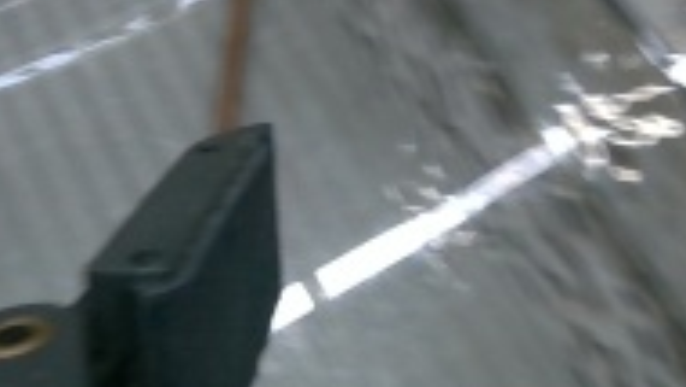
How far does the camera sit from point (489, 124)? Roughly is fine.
0.18 meters
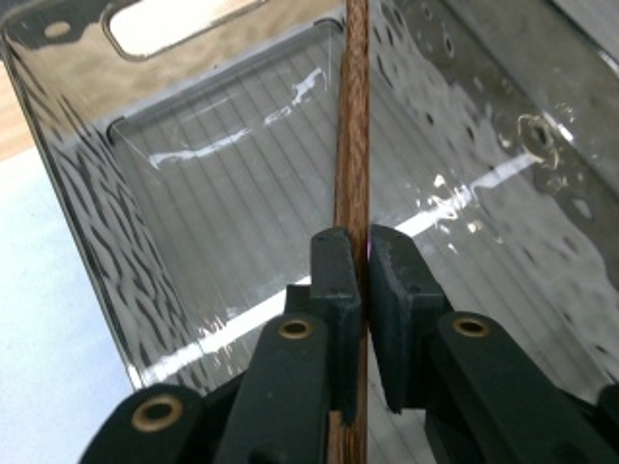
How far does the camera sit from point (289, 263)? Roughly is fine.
0.20 meters
